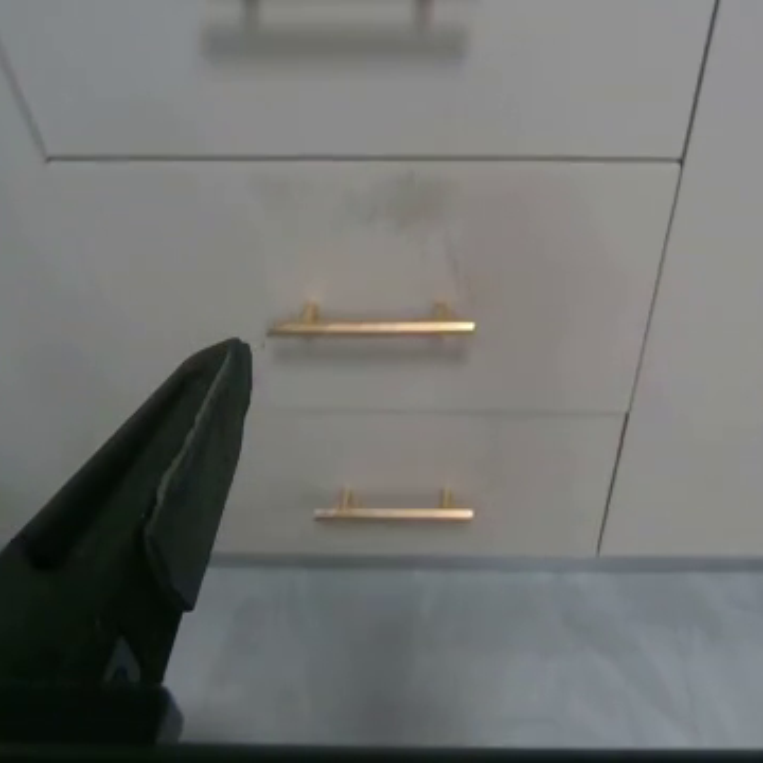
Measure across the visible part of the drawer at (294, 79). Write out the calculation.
Real size ≈ 42.4 cm
Endpoints: (15, 79), (696, 79)
Size in pixels = 696 - 15 = 681 px
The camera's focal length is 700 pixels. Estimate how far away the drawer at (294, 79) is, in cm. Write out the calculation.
Distance from the camera = focal length * real size / size in pixels = 700 * 42.4 / 681 = 43.6 cm
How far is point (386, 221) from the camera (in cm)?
50.1
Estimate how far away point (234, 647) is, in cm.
82.0
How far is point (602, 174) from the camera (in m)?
0.476
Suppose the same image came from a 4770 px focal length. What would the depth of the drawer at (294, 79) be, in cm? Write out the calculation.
Distance from the camera = focal length * real size / size in pixels = 4770 * 42.4 / 681 = 297.0 cm
